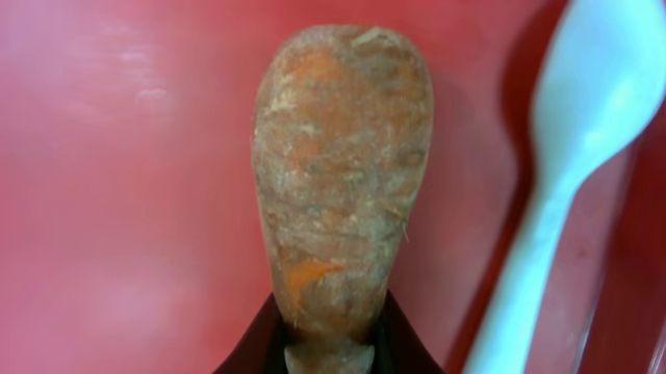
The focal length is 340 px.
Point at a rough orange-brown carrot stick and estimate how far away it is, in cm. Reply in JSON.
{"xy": [340, 143], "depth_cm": 6.0}
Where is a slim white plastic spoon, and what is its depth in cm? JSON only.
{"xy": [602, 79], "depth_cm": 8.5}
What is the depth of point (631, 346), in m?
0.11
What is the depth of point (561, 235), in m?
0.10
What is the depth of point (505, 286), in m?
0.10
